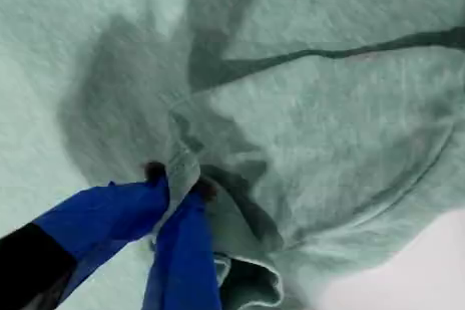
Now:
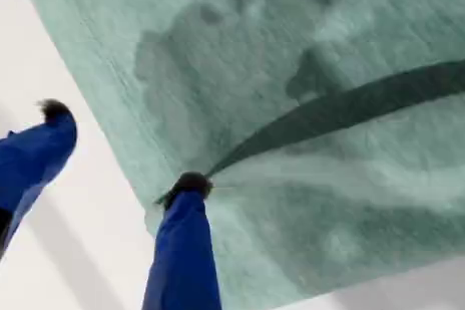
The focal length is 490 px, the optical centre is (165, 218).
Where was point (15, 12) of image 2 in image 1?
out of view
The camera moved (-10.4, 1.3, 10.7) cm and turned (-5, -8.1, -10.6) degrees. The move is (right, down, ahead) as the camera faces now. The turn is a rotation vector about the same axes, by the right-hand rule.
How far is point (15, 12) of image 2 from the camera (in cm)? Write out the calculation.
Match in image 1: out of view, so can't triangulate
Depth by eye ≈ 21.2 cm
